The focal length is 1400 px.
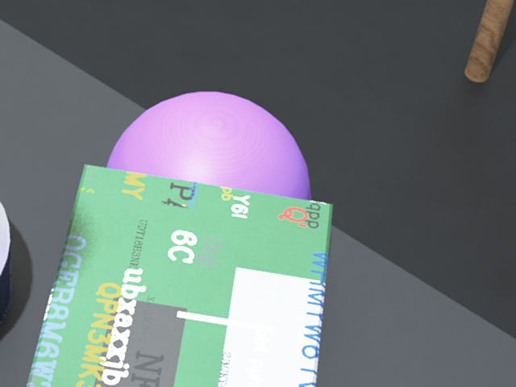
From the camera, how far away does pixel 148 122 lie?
47.8 cm

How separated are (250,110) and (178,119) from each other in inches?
1.02

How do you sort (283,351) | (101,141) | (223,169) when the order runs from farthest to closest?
(101,141), (223,169), (283,351)

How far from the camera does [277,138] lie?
479 millimetres

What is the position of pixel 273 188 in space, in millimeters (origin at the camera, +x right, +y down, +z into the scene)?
(5, -2, 469)

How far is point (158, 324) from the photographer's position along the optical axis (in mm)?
310

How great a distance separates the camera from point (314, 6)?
166.5 centimetres

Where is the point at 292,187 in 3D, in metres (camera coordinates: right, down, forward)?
(0.012, -0.002, 0.476)

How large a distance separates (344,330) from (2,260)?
0.415ft

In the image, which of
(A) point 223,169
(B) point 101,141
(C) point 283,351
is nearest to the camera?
(C) point 283,351

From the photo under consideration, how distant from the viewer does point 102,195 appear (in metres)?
0.33

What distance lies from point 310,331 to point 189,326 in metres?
0.03

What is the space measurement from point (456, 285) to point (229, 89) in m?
0.34

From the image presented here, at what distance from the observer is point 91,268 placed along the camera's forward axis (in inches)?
12.52

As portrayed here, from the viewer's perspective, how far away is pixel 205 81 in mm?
1559

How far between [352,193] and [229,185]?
1018mm

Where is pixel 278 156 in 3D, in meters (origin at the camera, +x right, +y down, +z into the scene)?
(0.007, -0.012, 0.474)

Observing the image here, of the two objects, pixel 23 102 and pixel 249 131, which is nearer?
pixel 249 131

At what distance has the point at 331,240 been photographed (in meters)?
0.54

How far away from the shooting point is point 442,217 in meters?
1.47

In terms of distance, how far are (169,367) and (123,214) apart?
4.4 centimetres

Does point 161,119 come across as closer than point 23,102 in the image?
Yes
